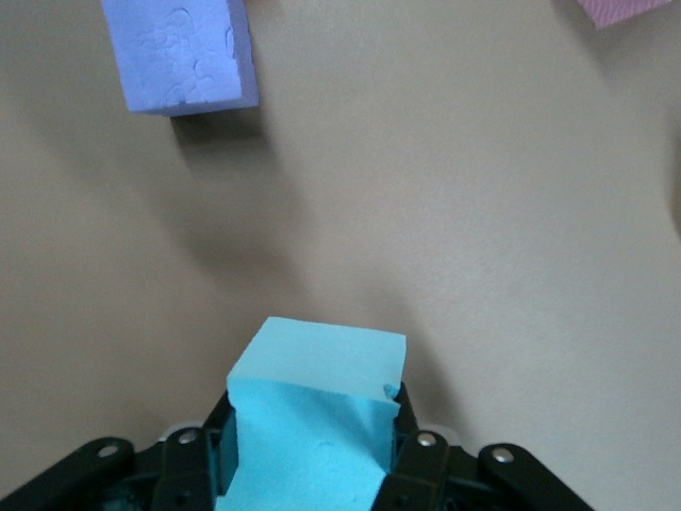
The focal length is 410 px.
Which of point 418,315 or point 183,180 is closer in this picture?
point 183,180

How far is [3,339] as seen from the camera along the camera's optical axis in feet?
1.005

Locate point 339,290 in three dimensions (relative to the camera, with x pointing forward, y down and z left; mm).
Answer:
(304, 22, 3)

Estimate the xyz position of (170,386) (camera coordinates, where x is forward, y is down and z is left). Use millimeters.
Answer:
(323, 100, 136)

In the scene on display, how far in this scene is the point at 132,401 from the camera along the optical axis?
326mm

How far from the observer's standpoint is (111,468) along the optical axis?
10.0cm

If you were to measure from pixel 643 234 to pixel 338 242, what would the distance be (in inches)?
8.79

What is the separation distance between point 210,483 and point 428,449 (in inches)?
2.21

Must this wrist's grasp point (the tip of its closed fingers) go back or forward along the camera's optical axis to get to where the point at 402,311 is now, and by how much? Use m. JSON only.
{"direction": "forward", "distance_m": 0.147}

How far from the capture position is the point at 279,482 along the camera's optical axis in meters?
0.140

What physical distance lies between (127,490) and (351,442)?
0.064 m

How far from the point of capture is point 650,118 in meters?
0.276

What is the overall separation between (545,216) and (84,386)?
0.372 m

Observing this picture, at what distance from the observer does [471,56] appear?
0.261 metres

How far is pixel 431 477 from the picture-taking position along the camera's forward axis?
9.5 cm

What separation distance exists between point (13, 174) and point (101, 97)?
8.1 cm

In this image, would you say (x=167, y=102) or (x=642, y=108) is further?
(x=642, y=108)

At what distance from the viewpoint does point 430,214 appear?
0.290 metres

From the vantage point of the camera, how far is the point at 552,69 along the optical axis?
26.5 cm

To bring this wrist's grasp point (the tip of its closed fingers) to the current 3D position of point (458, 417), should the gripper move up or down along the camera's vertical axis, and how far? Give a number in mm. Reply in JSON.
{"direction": "down", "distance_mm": 69}

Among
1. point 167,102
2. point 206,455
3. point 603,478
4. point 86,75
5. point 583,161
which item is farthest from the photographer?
point 603,478

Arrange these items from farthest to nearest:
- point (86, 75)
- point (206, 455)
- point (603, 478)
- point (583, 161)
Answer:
point (603, 478) → point (583, 161) → point (86, 75) → point (206, 455)

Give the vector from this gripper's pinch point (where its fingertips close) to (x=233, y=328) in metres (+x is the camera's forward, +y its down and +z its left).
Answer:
(0.146, -0.011, 0.073)

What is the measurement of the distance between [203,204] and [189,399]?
15.8cm

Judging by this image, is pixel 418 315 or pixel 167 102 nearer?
pixel 167 102

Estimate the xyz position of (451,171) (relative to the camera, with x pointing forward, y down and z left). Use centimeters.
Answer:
(28.2, -6.0, -7.4)

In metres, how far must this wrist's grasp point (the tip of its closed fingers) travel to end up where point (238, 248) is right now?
0.160
